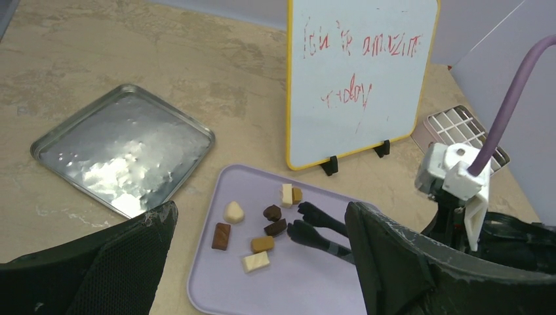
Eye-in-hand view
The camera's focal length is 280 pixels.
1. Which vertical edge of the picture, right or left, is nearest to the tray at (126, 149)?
left
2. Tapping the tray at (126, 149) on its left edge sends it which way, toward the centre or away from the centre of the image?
toward the centre
